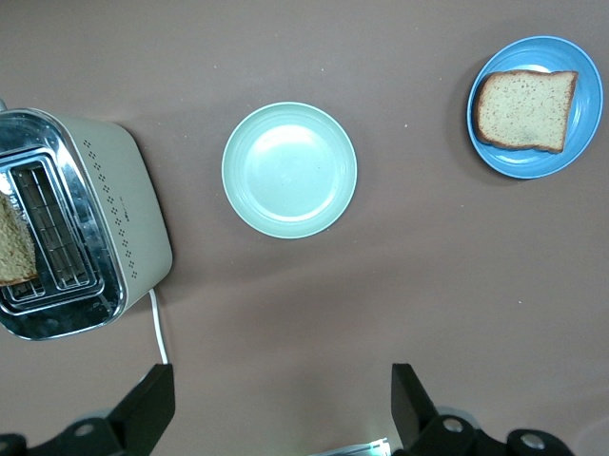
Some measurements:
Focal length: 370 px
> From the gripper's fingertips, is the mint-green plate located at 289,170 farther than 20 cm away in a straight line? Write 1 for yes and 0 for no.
1
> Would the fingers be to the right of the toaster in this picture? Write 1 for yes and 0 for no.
1
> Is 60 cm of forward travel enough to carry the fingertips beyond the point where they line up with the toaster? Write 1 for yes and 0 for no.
1
